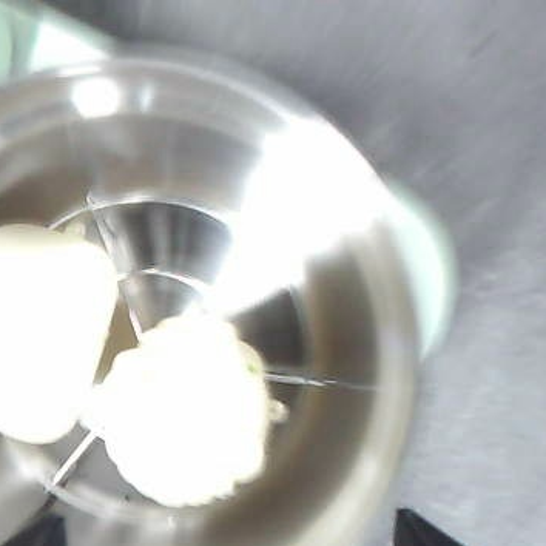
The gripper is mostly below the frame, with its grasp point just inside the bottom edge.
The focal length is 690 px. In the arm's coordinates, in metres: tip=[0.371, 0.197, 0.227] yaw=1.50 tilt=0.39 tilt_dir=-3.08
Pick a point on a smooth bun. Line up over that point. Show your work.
Smooth bun: at (17, 330)
Spot straight below the gripper: (244, 473)
Error right in the picture ≈ -0.061 m
Error up in the picture ≈ 0.040 m
Picture right, in the arm's axes = (cos(yaw), sin(yaw)) = (cos(1.50), sin(1.50)) = (0.071, 0.997)
Picture up, in the arm's axes = (-sin(yaw), cos(yaw)) = (-0.997, 0.071)
Move = error right * picture right + error up * picture up = -0.061 * (0.071, 0.997) + 0.040 * (-0.997, 0.071) = (-0.044, -0.058) m
Goal = tip + move = (0.371, 0.197) + (-0.044, -0.058) = (0.327, 0.139) m
Length of the move = sqrt((-0.044)^2 + (-0.058)^2) = 0.073 m
Lined up to begin with (within 0.02 m)? 0.073 >= 0.02, so no
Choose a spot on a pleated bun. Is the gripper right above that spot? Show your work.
Pleated bun: at (181, 406)
Spot straight below the gripper: (244, 473)
Error right in the picture ≈ -0.018 m
Error up in the picture ≈ 0.019 m
Picture right, in the arm's axes = (cos(yaw), sin(yaw)) = (cos(1.50), sin(1.50)) = (0.071, 0.997)
Picture up, in the arm's axes = (-sin(yaw), cos(yaw)) = (-0.997, 0.071)
Move = error right * picture right + error up * picture up = -0.018 * (0.071, 0.997) + 0.019 * (-0.997, 0.071) = (-0.020, -0.017) m
Goal = tip + move = (0.371, 0.197) + (-0.020, -0.017) = (0.351, 0.180) m
Length of the move = sqrt((-0.020)^2 + (-0.017)^2) = 0.026 m
Lined up (within 0.02 m)? 0.026 >= 0.02, so no
